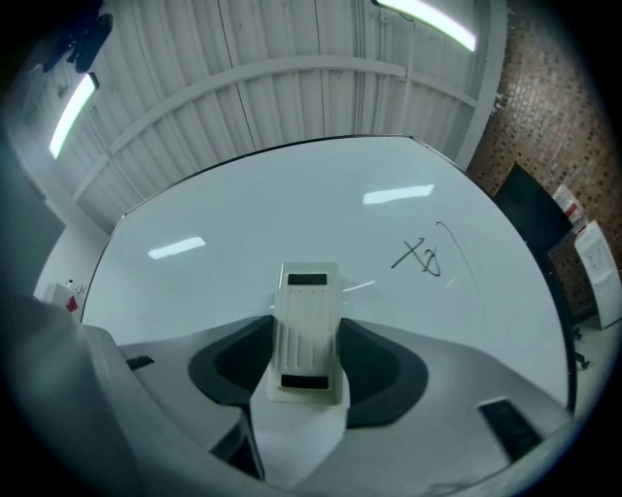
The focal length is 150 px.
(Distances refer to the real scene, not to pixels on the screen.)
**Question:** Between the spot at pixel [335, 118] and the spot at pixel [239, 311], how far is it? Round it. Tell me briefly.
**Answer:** Approximately 1.62 metres.

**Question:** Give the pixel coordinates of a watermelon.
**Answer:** I can't answer that: there isn't a watermelon in the photo.

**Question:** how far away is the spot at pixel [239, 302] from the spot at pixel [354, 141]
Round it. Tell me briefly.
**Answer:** 0.45 metres

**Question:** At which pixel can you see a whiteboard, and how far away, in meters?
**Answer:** [293, 208], 0.21 metres

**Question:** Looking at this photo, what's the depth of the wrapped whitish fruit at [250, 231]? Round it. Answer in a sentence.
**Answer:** I can't find the wrapped whitish fruit in this picture.

